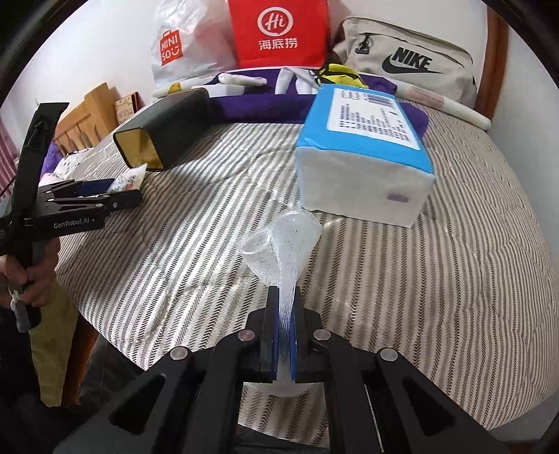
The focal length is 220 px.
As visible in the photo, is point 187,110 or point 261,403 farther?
point 187,110

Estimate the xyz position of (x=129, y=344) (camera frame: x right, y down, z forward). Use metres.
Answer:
(-0.109, 0.075, 0.109)

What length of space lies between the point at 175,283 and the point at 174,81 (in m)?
0.585

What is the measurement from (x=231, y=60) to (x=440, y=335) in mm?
669

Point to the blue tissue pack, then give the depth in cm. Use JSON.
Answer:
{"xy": [363, 161], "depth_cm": 11.1}

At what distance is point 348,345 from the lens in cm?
6.8

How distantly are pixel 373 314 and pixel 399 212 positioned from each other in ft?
0.237

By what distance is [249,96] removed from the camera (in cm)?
23.6

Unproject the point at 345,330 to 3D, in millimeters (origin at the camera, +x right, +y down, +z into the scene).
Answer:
(35, 54, 113)

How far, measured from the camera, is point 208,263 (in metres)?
0.143

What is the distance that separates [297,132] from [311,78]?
12.2 centimetres

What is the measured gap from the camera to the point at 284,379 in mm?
94

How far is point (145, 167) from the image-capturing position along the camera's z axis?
209 millimetres

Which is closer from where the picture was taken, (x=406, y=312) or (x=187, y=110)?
(x=406, y=312)

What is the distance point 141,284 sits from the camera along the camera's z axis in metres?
0.135

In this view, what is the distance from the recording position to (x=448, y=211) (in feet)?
0.511

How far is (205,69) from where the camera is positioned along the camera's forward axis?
0.396m

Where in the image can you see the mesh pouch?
(282, 244)

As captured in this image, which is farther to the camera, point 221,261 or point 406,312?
point 221,261
